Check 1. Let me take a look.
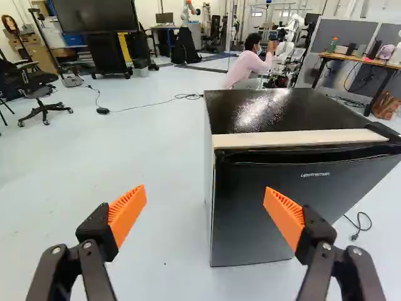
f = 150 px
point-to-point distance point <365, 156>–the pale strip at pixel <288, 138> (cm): 17.7
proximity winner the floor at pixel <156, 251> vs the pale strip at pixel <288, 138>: pale strip
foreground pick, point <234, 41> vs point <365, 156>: point <365, 156>
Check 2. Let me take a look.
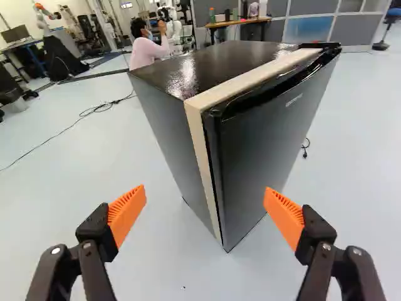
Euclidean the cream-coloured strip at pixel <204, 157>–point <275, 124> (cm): 18.4
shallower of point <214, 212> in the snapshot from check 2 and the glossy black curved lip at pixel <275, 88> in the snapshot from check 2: glossy black curved lip at pixel <275, 88> in the snapshot from check 2
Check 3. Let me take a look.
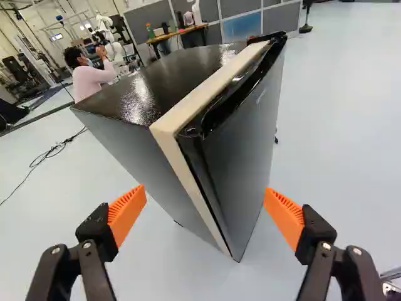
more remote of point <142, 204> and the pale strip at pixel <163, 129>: pale strip at pixel <163, 129>
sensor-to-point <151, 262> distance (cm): 79.1
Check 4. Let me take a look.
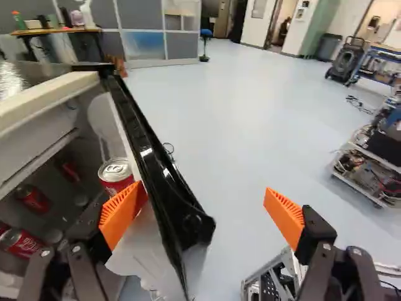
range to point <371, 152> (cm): 100.8
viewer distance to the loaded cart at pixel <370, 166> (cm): 105.1
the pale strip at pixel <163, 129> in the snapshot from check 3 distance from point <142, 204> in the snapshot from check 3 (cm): 10.0
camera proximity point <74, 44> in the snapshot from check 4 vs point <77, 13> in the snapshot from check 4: point <77, 13> in the snapshot from check 4
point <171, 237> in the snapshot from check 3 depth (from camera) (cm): 86.0
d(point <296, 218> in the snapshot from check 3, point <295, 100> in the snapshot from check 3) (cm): 183.0
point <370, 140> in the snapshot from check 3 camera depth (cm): 103.4
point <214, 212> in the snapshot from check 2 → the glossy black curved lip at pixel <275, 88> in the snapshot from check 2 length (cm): 41.4
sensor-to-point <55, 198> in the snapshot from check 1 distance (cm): 110.3
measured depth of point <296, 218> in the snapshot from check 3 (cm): 12.4
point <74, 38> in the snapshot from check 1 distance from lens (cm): 354.1
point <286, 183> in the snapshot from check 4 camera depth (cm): 116.7
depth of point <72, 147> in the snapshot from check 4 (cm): 53.6
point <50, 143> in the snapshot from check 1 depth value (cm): 165.8
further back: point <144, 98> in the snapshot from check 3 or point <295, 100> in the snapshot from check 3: point <295, 100> in the snapshot from check 3
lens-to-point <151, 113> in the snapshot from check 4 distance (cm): 184.2
